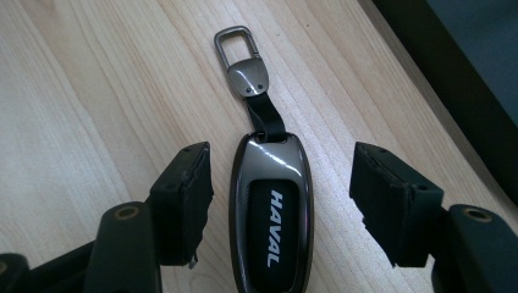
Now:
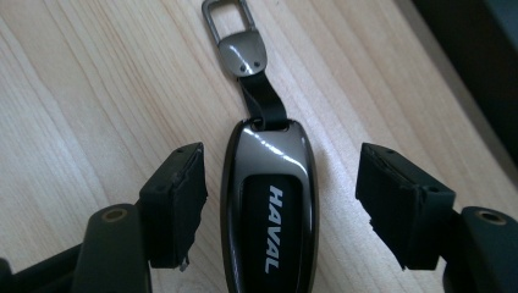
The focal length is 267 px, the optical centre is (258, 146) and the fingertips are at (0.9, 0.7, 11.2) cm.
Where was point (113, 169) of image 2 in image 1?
[136, 175]
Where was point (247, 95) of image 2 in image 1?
[252, 113]
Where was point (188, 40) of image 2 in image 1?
[203, 67]
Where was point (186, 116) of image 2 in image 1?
[199, 130]
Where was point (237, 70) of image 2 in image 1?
[244, 91]
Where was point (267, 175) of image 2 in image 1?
[269, 180]
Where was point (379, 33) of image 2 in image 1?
[366, 59]
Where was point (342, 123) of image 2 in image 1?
[335, 136]
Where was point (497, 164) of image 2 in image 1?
[474, 172]
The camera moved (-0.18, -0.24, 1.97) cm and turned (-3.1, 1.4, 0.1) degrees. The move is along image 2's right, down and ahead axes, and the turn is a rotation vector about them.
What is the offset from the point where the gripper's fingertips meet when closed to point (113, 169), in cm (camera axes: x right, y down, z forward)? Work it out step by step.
In image 1: (136, 175)
Lens distortion: small
Without the rotation = (136, 175) rotated by (3.1, -1.4, -0.1) degrees = (129, 161)
Disparity in x = 129 - 113 = 16 px
Pixels from centre = 129 - 258 = -129 px
Depth = (focal length × move right - pixels from centre × move ahead) / disparity = (267 × (-0.18) - (-129) × 1.97) / 16 = (-48.06 - (-254.13)) / 16 = 206.07 / 16 = 12.9 cm
Right of the camera = (x - centre x) × depth / focal length = (113 - 258) × 12.9 / 267 = -7.0 cm
Down from the camera = (y - centre y) × depth / focal length = (169 - 146) × 12.9 / 267 = 1.1 cm
Offset = (right, down, depth) - fingertips = (-7.0, 1.1, 12.9) - (0.9, 0.7, 11.2) = (-7.9, 0.4, 1.7) cm
Between the fingers? no
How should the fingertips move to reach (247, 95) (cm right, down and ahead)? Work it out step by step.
In image 1: (252, 113)
Lens distortion: small
Without the rotation = (252, 113) rotated by (3.1, -1.4, -0.1) degrees = (245, 98)
Disparity in y = 98 - 95 = 3 px, too small to triangulate
Depth ≈ 11.8 cm
Right of the camera = (x - centre x) × depth / focal length = (247 - 258) × 11.8 / 267 = -0.5 cm
Down from the camera = (y - centre y) × depth / focal length = (95 - 146) × 11.8 / 267 = -2.3 cm
Offset = (right, down, depth) - fingertips = (-0.5, -2.3, 11.8) - (0.9, 0.7, 11.2) = (-1.4, -3.0, 0.6) cm
Between the fingers? no
